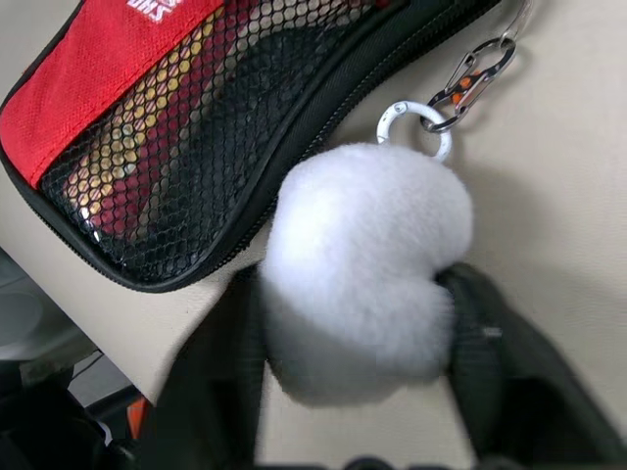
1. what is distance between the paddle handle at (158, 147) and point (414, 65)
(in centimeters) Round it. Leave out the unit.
9
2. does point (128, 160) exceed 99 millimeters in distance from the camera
yes
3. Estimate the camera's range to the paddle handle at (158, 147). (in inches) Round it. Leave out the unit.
5
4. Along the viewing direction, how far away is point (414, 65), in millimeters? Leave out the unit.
120
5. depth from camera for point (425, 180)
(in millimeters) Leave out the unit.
80
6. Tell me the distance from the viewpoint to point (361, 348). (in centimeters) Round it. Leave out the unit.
7
